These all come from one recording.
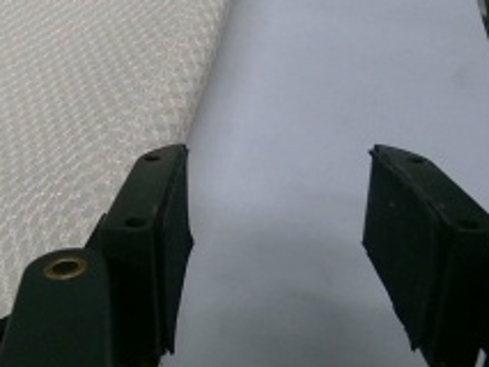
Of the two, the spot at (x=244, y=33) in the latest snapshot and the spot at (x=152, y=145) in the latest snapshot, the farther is the spot at (x=244, y=33) in the latest snapshot.
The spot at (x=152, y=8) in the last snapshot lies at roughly 190 millimeters from the camera.
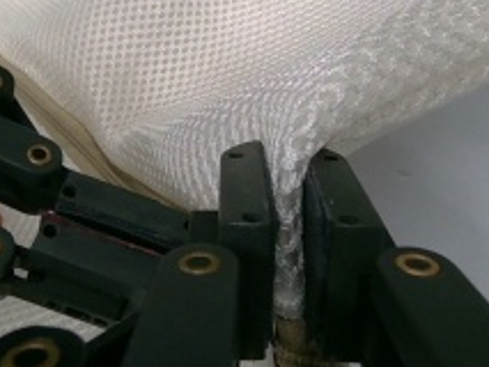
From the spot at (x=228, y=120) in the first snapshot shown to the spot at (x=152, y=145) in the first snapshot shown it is 31 millimeters.
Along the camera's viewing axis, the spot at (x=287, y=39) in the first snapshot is 191 millimeters out.
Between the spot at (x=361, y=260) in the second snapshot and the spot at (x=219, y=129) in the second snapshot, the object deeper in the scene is the spot at (x=219, y=129) in the second snapshot.
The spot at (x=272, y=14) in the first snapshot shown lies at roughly 199 millimeters from the camera.
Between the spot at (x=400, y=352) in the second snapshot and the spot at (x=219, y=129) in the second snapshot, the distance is 93 millimeters.
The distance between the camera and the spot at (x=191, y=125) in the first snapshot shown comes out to 160 millimeters.
